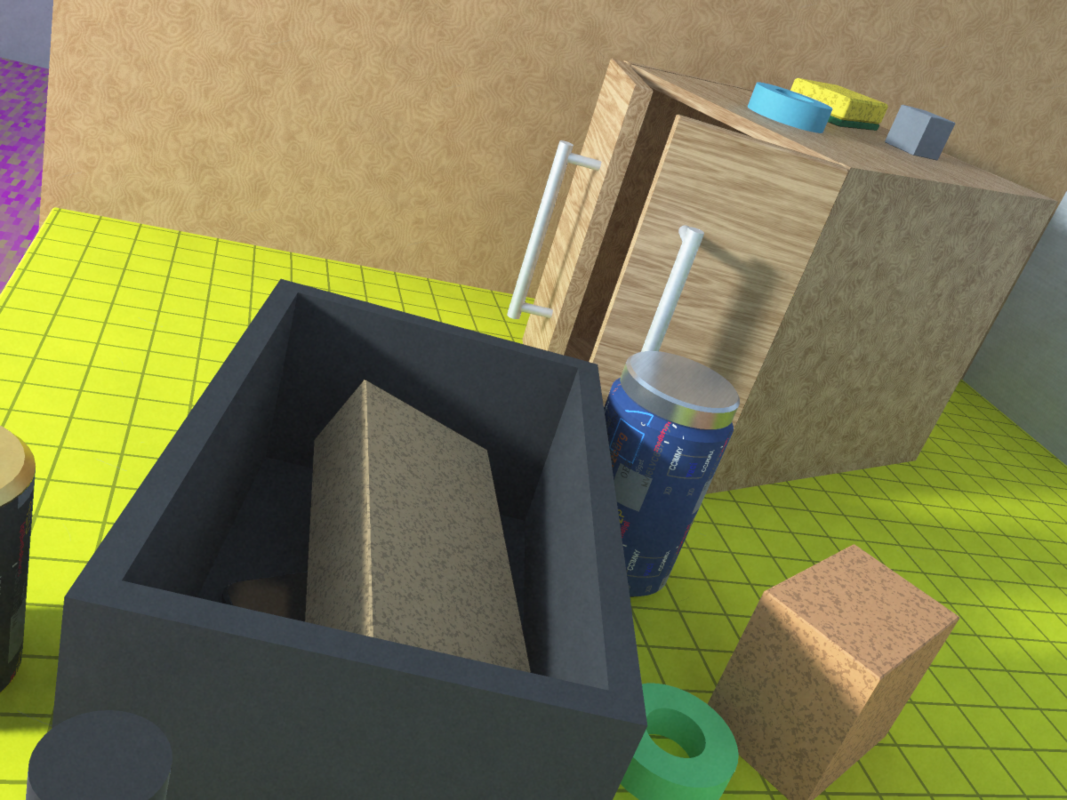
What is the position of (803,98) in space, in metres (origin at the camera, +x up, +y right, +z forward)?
(0.242, 0.216, 0.775)

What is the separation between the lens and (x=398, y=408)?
1.793 feet

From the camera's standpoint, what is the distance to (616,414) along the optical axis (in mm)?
564

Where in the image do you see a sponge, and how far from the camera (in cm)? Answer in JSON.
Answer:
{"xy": [844, 104], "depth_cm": 83.0}

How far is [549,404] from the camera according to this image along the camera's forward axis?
604mm

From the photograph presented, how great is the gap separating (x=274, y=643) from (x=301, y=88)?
0.663 meters

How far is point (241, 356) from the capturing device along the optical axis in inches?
19.09

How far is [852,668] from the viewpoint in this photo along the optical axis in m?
0.460

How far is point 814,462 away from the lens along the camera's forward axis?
82.5cm

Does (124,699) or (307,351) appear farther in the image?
(307,351)

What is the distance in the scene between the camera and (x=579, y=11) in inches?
34.80

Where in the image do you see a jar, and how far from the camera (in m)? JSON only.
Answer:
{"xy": [663, 456], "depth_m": 0.552}

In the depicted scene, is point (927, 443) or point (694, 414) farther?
point (927, 443)

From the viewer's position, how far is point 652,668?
554 mm

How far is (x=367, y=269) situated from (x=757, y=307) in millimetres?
432

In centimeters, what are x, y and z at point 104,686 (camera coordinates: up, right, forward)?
(-9.8, -14.7, 33.1)

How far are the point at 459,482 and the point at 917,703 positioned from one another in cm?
31.9

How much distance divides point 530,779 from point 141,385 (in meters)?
0.432

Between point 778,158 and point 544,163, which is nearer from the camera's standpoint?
point 778,158
